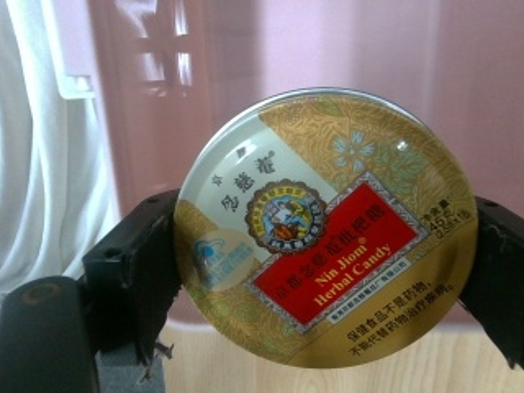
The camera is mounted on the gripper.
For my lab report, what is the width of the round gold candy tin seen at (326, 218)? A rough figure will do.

Close to 7 centimeters.

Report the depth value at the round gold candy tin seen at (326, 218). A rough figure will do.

About 8 centimeters from the camera.

